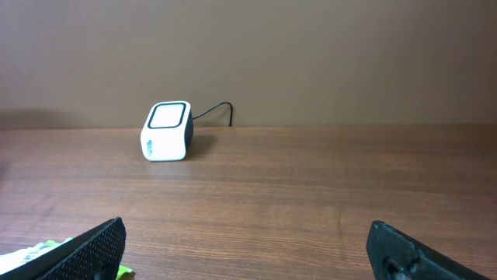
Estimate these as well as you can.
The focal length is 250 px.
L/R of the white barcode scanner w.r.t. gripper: left
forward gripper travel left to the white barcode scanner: 37 cm
